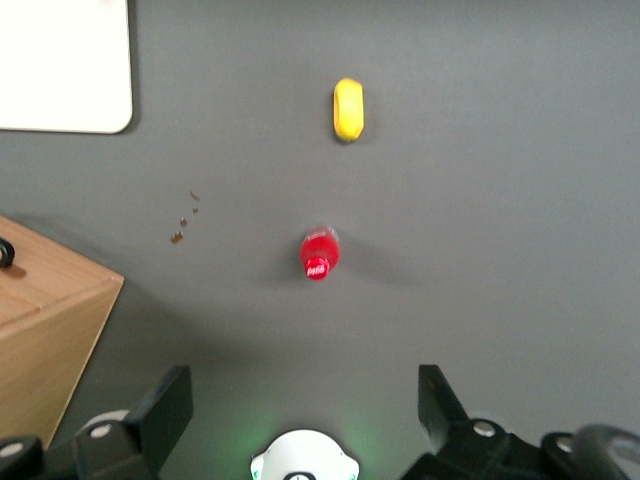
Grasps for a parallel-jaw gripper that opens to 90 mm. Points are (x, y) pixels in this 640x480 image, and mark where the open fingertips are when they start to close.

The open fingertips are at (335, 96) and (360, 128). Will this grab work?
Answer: No

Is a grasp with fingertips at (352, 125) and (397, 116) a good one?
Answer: No

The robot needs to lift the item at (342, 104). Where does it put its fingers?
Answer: [[327, 113], [368, 111]]

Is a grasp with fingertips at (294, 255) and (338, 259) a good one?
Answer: Yes

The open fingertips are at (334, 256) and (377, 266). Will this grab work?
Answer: No

